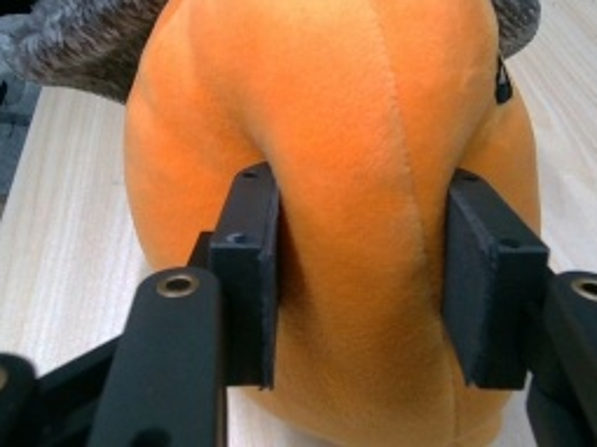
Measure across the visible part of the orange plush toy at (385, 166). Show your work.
Physical size ≈ 9.3 cm
Edges: (127, 166), (534, 166)
Size in the image = 534 − 127 = 407 px
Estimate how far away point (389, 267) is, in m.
0.085
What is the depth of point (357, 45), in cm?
8.2
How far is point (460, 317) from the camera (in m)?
0.081
